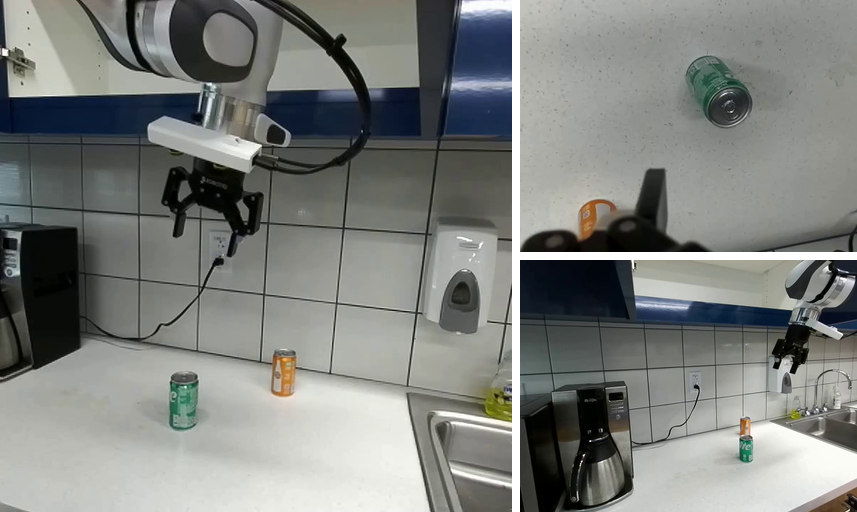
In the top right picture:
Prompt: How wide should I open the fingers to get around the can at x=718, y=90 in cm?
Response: 5.2

